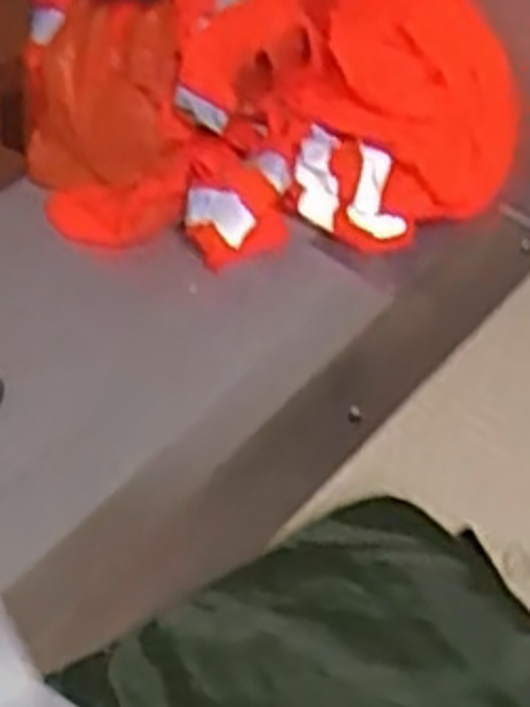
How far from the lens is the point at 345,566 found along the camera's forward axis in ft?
1.784

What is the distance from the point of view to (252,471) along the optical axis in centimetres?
77.2

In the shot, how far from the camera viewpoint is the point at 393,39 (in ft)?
6.030

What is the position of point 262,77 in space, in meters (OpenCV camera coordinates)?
(-0.005, -0.380, 1.789)

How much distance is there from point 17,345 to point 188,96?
18.82 inches

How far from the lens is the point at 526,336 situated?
0.730 metres

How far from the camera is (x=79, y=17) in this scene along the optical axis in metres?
1.699

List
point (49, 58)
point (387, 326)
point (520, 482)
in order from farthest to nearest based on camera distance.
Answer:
point (49, 58) > point (387, 326) > point (520, 482)

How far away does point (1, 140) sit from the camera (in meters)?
1.721

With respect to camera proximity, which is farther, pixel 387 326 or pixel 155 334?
pixel 155 334

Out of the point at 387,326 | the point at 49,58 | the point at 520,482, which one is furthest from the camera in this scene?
the point at 49,58

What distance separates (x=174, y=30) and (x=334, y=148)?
29.9 cm

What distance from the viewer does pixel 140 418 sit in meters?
1.905

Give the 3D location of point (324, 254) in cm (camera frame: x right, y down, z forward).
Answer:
(8.8, -14.7, 192.4)

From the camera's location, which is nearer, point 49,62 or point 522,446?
point 522,446

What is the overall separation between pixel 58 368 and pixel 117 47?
1.614 ft

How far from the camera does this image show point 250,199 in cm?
183.1

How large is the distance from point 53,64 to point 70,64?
23 mm

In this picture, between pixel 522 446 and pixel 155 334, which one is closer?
pixel 522 446

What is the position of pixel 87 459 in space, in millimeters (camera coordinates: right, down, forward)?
(-280, 167, 1946)

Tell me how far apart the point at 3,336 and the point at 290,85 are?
1.891 ft

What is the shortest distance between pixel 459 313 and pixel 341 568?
248 mm

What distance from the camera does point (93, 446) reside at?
6.383 ft
